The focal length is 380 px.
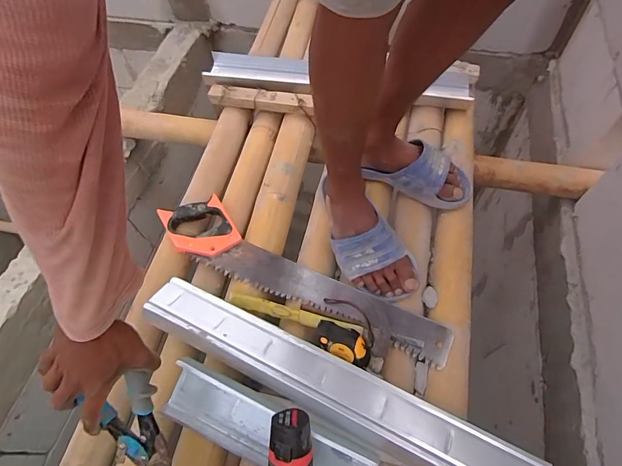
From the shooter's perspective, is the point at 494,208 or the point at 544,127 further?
the point at 494,208

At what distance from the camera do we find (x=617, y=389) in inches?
23.02

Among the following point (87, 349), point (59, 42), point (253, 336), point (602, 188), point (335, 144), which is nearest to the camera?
point (59, 42)

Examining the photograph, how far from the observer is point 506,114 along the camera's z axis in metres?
1.275

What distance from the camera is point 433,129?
31.15 inches

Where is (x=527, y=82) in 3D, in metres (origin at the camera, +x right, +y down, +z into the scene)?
(0.665, -0.464, 1.155)

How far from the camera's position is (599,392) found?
24.33 inches

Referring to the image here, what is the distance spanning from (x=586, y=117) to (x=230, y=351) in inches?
36.14

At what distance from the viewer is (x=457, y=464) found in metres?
0.459

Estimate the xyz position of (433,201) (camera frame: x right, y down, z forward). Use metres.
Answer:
(0.225, -0.057, 0.691)

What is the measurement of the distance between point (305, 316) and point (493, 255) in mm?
828

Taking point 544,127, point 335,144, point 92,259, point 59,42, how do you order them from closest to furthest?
point 59,42, point 92,259, point 335,144, point 544,127

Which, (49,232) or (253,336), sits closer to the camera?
(49,232)

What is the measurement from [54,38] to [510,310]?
1073mm

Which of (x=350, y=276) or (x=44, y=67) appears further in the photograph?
(x=350, y=276)

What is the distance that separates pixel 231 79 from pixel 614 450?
3.186 feet

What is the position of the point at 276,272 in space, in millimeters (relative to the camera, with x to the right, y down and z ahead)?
(-61, 70, 660)

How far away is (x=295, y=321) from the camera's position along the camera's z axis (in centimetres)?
59.9

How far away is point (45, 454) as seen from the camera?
927 mm

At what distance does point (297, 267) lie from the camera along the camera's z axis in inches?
26.19

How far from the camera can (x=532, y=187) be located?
2.756 feet

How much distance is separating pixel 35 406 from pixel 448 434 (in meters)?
0.909

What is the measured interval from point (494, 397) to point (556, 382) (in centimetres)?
26.0
